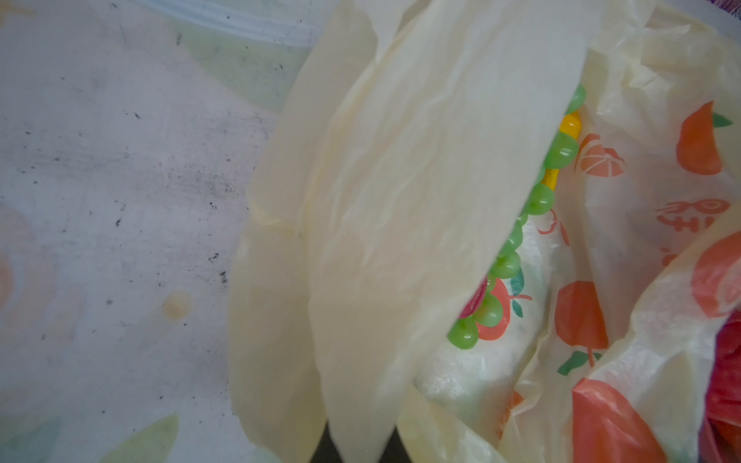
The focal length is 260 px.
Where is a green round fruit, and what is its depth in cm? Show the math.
Pixel: (464, 332)
Endpoints: (456, 347), (474, 320)
Size in pixels = √((474 − 456)² + (347 − 320)²) = 32 px
Real size ≈ 1.8 cm
Depth = focal length × real size ÷ size in pixels = 260 × 1.8 ÷ 32 = 14.6 cm
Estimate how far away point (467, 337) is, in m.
0.149
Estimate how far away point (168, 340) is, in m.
0.126
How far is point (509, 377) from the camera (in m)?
0.168
